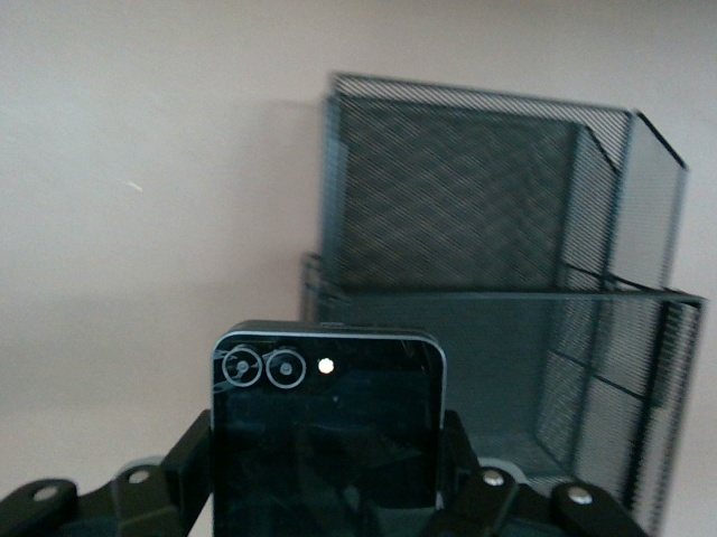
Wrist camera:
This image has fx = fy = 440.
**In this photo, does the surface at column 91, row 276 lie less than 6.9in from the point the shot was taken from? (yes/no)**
no

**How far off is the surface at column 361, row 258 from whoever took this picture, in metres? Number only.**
0.388

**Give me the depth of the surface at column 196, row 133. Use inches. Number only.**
13.7

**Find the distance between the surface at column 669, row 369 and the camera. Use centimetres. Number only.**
30.6

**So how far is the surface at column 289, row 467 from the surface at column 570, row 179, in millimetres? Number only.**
387

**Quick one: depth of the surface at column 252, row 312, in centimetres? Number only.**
38.2

